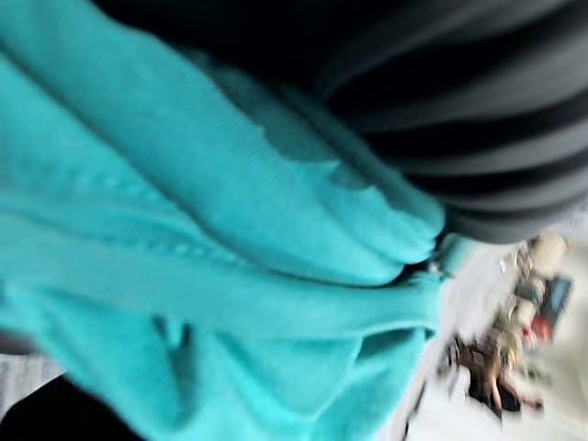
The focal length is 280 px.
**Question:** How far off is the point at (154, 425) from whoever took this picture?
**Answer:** 7.8 cm

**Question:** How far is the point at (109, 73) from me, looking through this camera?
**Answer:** 6.3 cm

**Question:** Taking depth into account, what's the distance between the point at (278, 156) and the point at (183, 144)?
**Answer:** 2.4 cm

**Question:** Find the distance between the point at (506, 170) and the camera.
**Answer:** 7.6 cm

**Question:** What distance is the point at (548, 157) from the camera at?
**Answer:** 6.9 cm

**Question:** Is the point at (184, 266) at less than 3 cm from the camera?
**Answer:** No

